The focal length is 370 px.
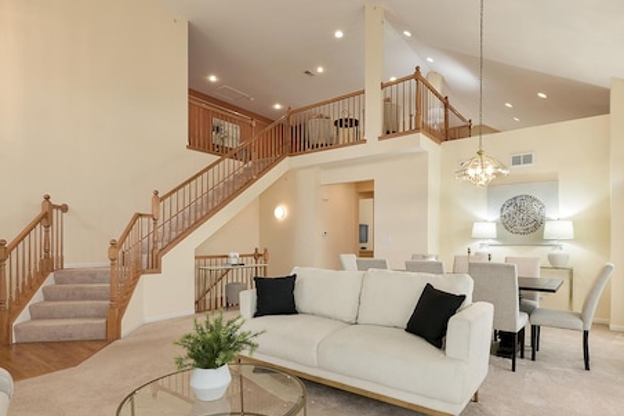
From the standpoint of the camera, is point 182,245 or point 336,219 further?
point 336,219

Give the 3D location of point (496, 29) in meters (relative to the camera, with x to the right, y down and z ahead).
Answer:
(2.33, -2.22, 4.87)

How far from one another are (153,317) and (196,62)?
19.3 feet

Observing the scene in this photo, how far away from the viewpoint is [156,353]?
3793 millimetres

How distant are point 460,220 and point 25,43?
277 inches

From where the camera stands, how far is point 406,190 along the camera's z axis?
6.66 metres

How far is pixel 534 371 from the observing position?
127 inches

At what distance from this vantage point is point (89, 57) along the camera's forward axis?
5973mm

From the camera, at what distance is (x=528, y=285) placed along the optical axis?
143 inches

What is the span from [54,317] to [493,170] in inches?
229

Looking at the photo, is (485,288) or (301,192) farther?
(301,192)

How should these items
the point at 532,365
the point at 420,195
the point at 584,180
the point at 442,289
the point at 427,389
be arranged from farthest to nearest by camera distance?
the point at 420,195 → the point at 584,180 → the point at 532,365 → the point at 442,289 → the point at 427,389

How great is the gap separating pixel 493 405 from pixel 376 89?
5476 mm

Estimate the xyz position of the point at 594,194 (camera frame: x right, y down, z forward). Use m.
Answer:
(4.04, -0.17, 5.30)

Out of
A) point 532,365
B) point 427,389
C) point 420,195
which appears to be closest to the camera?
point 427,389

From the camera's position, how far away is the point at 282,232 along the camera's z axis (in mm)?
8246

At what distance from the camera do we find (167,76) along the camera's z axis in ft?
22.8

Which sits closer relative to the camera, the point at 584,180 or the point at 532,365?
the point at 532,365

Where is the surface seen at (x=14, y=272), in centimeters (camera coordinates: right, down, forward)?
(-389, 87, 486)

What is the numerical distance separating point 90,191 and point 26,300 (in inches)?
75.6

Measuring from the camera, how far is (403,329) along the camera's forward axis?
2.80 m

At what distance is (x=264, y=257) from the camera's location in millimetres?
7167

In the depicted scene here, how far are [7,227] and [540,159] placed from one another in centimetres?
766
